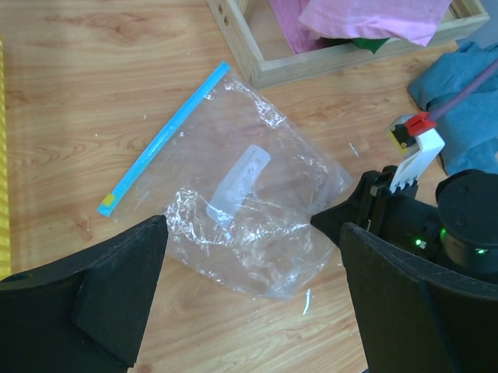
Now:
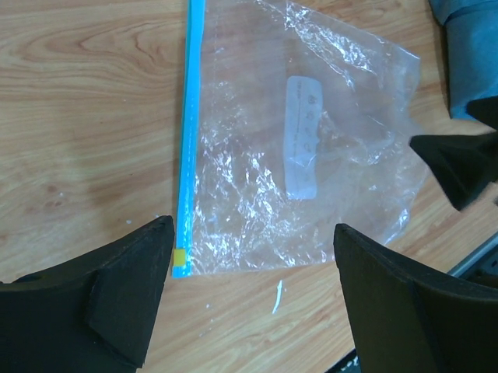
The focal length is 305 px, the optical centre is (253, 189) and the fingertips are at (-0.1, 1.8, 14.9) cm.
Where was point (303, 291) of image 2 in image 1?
[328, 299]
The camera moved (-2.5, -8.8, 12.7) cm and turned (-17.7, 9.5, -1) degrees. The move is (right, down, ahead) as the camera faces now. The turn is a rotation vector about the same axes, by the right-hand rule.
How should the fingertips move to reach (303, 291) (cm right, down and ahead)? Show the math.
In image 1: (328, 299)
Lens distortion: small
Without the rotation = (328, 299) rotated by (17.7, -9.5, 1) degrees = (272, 200)
Parallax in y = 200 - 291 = -91 px
Pixels from centre = 200 - 189 = 11 px
Depth = (focal length * move down - pixels from centre * move ahead) / parallax = (305 * (-8.8) - 11 * 12.7) / (-91) = (-2684 - 139.7) / (-91) = -2823.7 / (-91) = 31.0 cm
Right of the camera = (x - centre x) * depth / focal length = (303 - 253) * 31.0 / 305 = 5.1 cm
Down from the camera = (y - centre y) * depth / focal length = (291 - 189) * 31.0 / 305 = 10.4 cm
From the fingertips = (right, down, depth) - fingertips = (5.1, 10.4, 31.0) - (-0.1, 1.8, 14.9) = (5.2, 8.6, 16.1) cm
Would the fingertips close on that exact spot? no
